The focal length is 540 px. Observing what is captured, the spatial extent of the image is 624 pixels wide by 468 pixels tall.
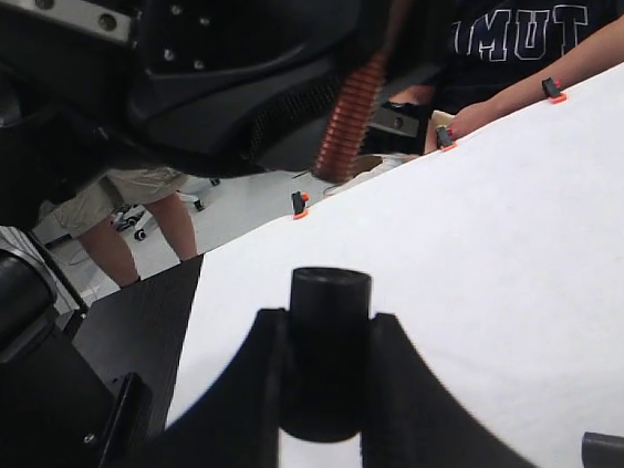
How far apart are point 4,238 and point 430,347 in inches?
13.20

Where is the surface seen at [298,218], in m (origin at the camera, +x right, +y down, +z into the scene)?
(-0.017, -0.019, 0.657)

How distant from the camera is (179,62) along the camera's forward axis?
0.118 meters

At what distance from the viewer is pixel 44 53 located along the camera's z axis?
0.405 feet

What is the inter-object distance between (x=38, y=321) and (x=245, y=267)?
0.227 metres

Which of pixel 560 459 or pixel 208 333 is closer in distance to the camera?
pixel 560 459

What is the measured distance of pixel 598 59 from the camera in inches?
26.22

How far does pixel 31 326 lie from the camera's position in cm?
42.8

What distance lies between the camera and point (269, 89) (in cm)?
10.7

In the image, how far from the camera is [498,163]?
0.542 m

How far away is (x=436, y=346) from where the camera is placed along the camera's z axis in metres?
0.370

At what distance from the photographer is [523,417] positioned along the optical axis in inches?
11.71

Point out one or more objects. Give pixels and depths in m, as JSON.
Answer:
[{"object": "copper bolt", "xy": [349, 123], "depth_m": 0.104}, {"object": "black sleeve", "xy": [326, 372], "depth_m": 0.107}, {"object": "white cloth", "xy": [487, 243], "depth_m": 0.439}]

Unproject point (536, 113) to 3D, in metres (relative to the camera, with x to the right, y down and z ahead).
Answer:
(0.249, -0.134, 0.596)

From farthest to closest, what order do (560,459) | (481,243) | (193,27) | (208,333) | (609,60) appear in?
(609,60) → (208,333) → (481,243) → (560,459) → (193,27)

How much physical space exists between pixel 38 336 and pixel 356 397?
0.390 meters

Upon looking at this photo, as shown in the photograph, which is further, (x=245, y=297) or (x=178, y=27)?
(x=245, y=297)

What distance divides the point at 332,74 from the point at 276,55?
0.46 inches
